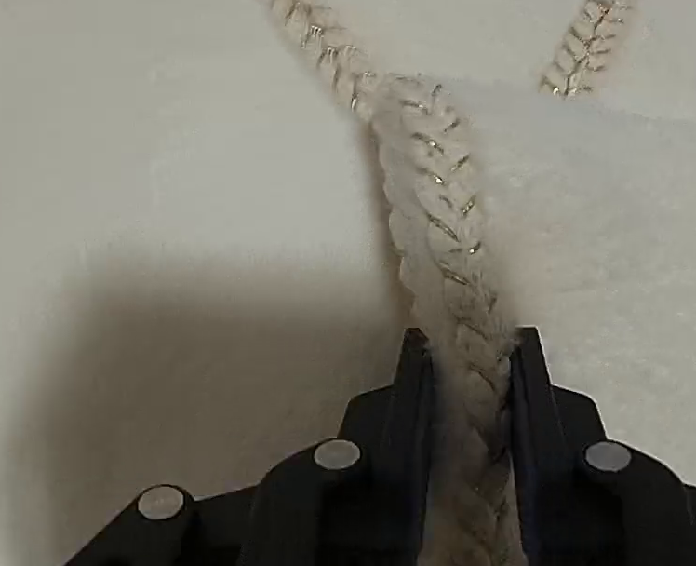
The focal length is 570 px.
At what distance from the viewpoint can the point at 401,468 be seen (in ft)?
0.263

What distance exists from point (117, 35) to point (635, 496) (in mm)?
167

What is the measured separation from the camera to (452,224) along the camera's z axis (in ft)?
0.416

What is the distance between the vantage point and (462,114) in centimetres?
13.7

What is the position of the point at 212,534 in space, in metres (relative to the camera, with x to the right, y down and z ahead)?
(-0.020, 0.036, 0.074)

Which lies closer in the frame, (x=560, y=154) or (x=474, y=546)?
(x=474, y=546)

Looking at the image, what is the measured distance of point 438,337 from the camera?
0.115 meters

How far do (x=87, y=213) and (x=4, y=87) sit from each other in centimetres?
4.9

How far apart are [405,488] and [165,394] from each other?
70mm

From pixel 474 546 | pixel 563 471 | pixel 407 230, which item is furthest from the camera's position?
pixel 407 230

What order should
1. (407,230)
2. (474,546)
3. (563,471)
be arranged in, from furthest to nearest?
(407,230)
(474,546)
(563,471)

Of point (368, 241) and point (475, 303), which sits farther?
point (368, 241)

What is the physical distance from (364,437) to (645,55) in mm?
161

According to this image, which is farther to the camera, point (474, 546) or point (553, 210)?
point (553, 210)

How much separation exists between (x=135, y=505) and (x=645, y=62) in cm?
19.1

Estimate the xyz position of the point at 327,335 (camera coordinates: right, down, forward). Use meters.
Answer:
(-0.005, 0.012, 0.134)

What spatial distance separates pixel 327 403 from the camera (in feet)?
0.426

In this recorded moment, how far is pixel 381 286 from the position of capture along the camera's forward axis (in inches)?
5.42

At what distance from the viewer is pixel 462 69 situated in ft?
0.524

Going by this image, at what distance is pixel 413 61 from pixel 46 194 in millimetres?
111

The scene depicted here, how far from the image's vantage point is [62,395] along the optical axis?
0.406ft

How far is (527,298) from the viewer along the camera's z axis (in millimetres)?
128

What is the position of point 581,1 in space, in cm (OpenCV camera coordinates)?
(8.0, -9.9, 17.2)
